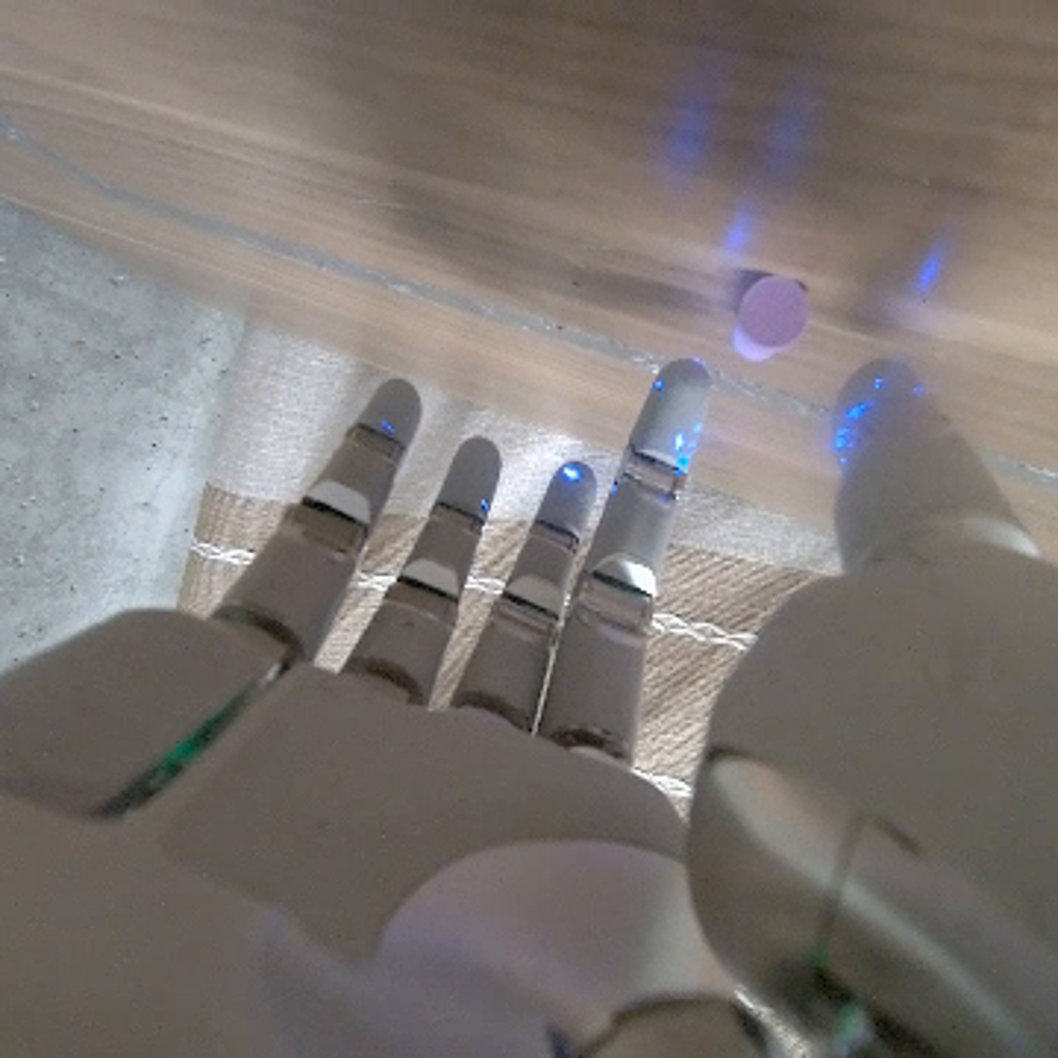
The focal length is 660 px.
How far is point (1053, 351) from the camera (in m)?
0.12
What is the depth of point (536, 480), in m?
0.50
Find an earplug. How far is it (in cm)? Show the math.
Pixel: (768, 310)
Edge pixels: (735, 311), (807, 326)
Size in pixels = sqrt((807 - 735)^2 + (326 - 311)^2) = 74 px
Physical size ≈ 1.5 cm
Distance from the camera = focal length * physical size / size in pixels = 660 * 1.5 / 74 = 13.4 cm
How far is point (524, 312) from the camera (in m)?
0.22
